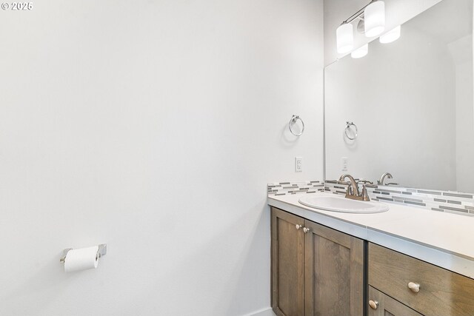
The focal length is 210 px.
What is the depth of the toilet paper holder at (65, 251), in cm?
104.1
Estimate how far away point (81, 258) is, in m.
0.952
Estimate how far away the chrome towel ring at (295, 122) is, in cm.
159.0
